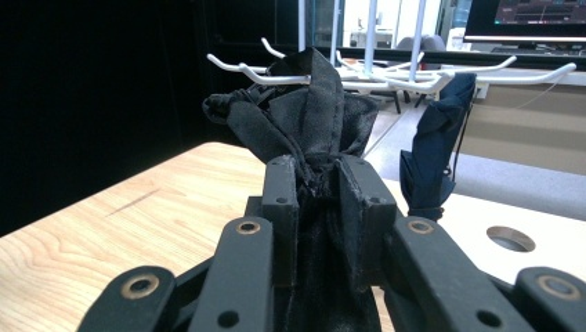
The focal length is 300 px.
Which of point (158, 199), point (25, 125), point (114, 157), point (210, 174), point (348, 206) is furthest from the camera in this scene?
point (114, 157)

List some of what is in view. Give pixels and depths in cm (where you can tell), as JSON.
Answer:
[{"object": "bag", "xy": [304, 114], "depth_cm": 12.1}, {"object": "white hooks", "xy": [416, 78]}]

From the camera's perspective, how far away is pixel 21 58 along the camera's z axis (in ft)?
2.804

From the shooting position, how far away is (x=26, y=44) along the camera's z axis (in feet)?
2.822

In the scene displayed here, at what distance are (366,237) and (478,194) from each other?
1898 mm

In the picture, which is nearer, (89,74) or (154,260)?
(154,260)

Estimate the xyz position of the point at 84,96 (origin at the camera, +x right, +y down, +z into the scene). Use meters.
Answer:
(-0.707, -0.237, 1.017)

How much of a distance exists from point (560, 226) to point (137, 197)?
581mm

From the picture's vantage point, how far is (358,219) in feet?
0.254

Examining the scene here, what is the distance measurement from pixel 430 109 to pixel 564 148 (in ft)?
4.801

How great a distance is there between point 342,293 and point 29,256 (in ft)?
1.319

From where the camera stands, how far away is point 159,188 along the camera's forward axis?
1.542ft

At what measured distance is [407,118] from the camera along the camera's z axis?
2938mm

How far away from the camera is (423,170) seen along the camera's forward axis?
0.178 metres

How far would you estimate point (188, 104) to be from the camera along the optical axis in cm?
139.8

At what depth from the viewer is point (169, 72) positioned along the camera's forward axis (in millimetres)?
1280

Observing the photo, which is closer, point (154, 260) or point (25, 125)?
point (154, 260)

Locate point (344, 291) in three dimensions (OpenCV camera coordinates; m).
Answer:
(0.015, 0.037, 0.088)
